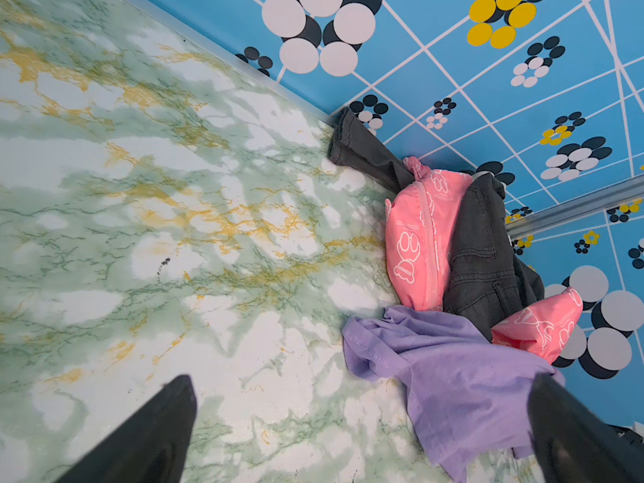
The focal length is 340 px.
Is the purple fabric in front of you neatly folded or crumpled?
The purple fabric is crumpled and lying loosely on the surface.
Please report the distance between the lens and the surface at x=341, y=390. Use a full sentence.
The camera is separated from the surface at x=341, y=390 by 0.415 m.
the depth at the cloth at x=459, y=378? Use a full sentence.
The distance between the lens and the cloth at x=459, y=378 is 0.438 m.
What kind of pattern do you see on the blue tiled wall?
The blue tiles are decorated with clusters of dots in white, black and yellow that look like simple flowers.
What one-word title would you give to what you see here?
Laundry
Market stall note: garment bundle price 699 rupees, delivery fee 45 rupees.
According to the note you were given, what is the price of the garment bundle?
The garment bundle is priced at 699 rupees.
